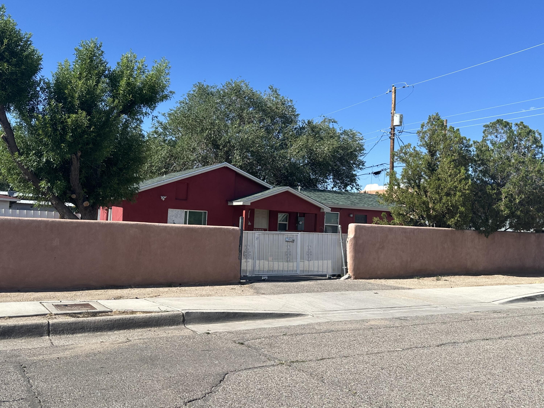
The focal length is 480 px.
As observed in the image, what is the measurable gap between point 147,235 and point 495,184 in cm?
1438

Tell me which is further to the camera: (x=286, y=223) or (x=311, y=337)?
(x=286, y=223)

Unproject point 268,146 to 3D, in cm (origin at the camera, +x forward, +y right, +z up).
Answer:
(3303, -22, 400)

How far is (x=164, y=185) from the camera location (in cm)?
2106

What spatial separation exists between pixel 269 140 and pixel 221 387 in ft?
95.1

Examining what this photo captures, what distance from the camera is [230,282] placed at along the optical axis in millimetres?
12836

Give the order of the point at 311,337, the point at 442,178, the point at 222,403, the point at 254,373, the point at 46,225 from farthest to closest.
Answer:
the point at 442,178, the point at 46,225, the point at 311,337, the point at 254,373, the point at 222,403

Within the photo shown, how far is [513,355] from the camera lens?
6715 millimetres

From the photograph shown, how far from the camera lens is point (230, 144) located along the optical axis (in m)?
31.1

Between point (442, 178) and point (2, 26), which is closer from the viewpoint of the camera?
point (2, 26)

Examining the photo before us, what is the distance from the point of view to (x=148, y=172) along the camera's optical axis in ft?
103

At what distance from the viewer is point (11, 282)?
9.98m

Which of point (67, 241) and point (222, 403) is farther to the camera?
point (67, 241)

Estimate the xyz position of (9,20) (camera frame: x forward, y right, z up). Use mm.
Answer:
(11781, -6519, 4549)

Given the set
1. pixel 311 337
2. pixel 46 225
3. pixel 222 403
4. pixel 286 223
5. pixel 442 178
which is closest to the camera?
pixel 222 403

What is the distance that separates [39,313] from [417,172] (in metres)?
14.5

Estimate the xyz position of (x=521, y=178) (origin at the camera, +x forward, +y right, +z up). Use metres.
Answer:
(18.67, 9.83, 0.99)

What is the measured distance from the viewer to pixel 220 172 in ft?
74.3

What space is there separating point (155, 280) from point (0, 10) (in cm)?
775

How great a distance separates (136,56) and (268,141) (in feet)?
65.5

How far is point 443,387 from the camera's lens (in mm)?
5184

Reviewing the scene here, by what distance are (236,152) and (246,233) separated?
17.9 metres

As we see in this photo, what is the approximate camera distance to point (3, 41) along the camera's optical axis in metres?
11.7
